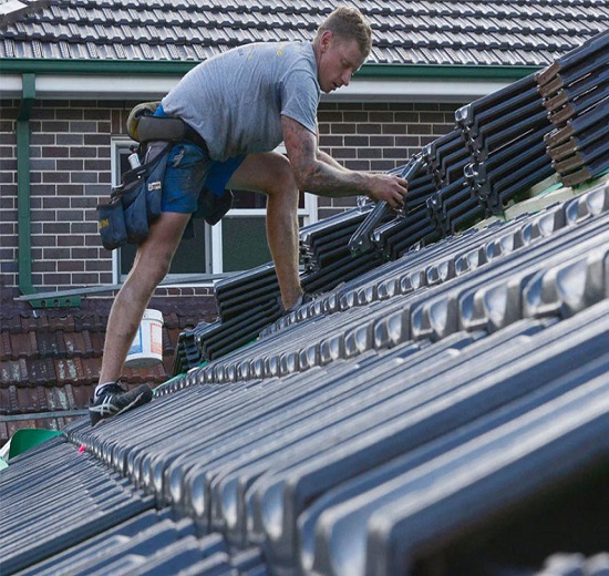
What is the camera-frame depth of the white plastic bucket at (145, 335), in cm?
1575.8
